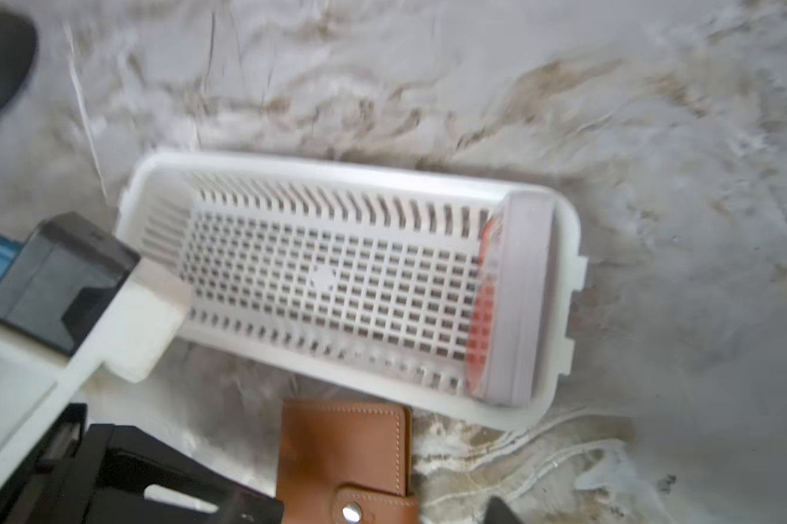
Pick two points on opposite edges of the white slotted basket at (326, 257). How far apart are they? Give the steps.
Real size ~ 10.9 cm
Edge pixels: (330, 381), (363, 166)
Apparent size = sqrt((363 - 330)**2 + (381 - 166)**2) = 218 px
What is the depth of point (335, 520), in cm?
20.9
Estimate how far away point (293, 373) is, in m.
0.252
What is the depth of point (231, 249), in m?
0.280
